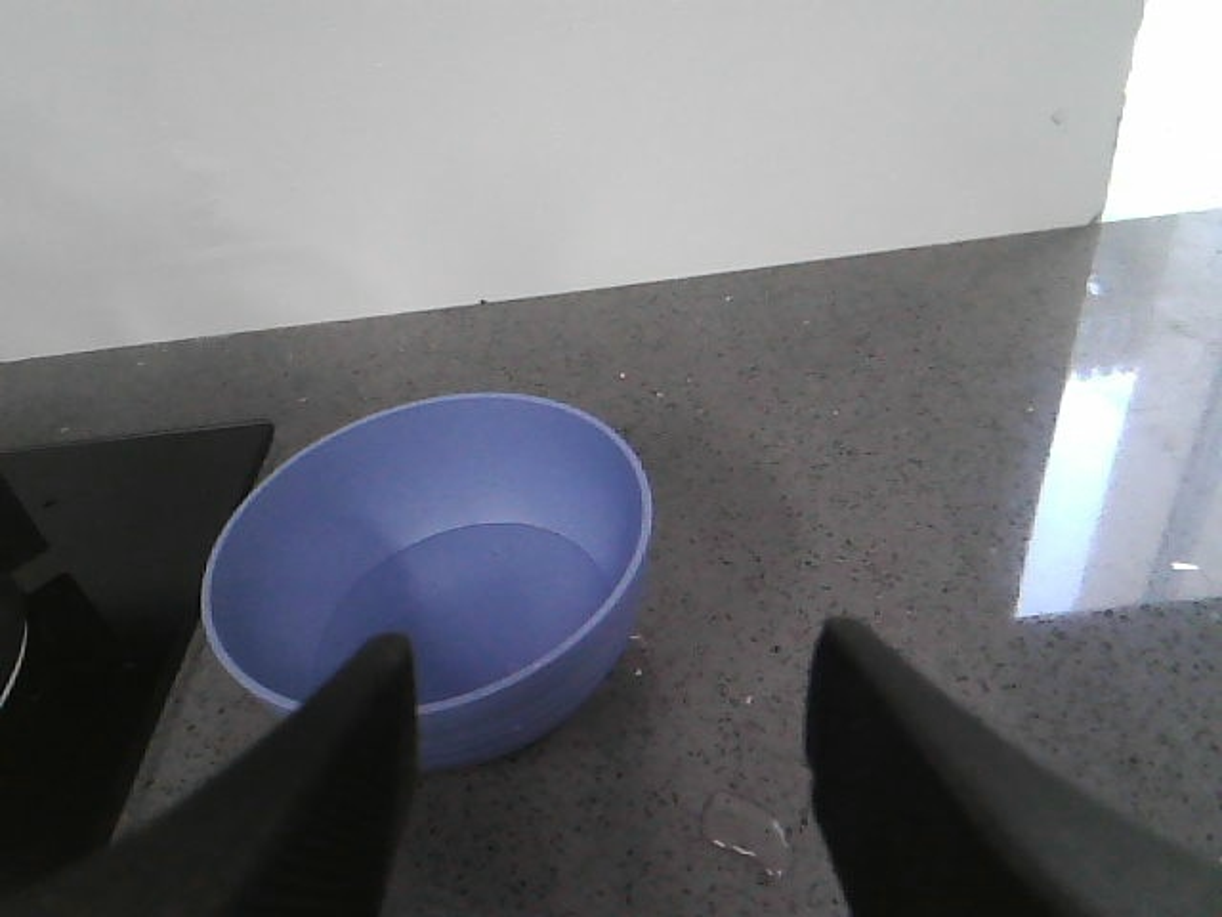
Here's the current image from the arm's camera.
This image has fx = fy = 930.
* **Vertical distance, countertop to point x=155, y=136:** 12 centimeters
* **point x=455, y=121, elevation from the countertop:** 11 centimeters
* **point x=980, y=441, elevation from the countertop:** 0 centimeters
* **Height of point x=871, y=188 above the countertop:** 4 centimeters
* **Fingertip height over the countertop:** 19 centimeters
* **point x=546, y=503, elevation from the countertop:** 2 centimeters
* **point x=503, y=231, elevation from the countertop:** 4 centimeters
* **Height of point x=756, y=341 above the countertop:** 0 centimeters
